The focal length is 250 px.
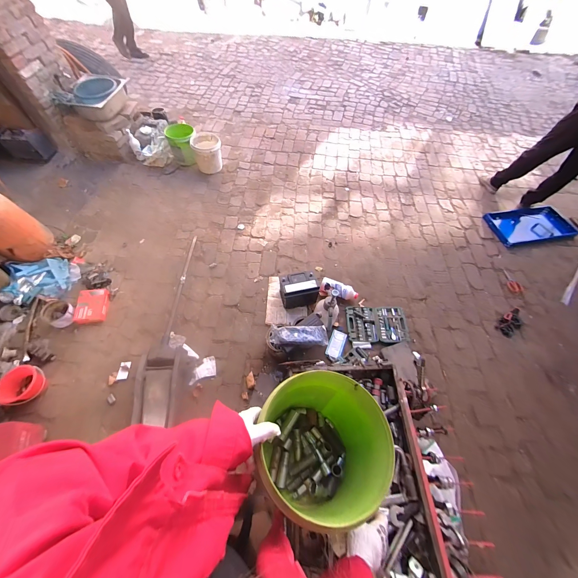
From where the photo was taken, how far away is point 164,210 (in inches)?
80.20

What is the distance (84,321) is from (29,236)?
65.2cm

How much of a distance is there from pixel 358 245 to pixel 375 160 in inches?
36.65

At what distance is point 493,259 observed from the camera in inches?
68.28

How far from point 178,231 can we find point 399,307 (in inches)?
65.75

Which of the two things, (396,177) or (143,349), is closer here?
(143,349)

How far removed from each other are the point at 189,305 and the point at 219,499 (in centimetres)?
144.7

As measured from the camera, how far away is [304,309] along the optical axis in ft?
5.491

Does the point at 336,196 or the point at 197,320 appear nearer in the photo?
the point at 197,320

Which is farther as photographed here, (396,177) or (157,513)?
(396,177)

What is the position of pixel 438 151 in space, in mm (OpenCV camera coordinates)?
(1333, -1230, 2273)

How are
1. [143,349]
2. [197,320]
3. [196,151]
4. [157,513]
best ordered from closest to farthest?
1. [157,513]
2. [143,349]
3. [197,320]
4. [196,151]

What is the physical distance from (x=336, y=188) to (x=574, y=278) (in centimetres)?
172.9

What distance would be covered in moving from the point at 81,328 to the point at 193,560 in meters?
1.733

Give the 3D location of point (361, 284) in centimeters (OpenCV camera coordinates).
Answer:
(50.2, -3.5, 174.5)

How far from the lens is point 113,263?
180.0 centimetres

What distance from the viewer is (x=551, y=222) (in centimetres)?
175.9

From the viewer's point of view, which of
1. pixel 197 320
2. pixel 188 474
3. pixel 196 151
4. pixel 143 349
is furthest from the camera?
pixel 196 151

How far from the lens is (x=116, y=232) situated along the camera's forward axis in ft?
6.287

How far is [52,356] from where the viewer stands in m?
1.438

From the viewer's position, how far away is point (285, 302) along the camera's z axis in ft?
5.269

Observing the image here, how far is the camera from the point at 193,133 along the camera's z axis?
214.4 cm

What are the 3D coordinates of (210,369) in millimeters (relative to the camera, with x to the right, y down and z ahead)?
(-448, 462, 1460)
